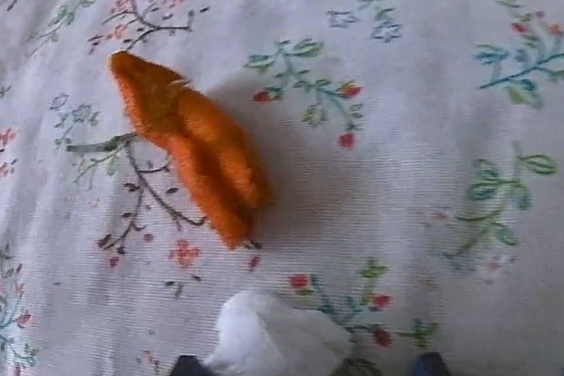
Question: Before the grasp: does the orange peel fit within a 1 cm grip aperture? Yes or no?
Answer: no

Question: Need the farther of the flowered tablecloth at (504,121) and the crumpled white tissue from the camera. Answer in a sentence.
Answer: Of the flowered tablecloth and the crumpled white tissue, the camera is farther from the flowered tablecloth.

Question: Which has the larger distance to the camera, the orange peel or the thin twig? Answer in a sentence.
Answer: In this photo, of the orange peel and the thin twig, the more distant one is the thin twig.

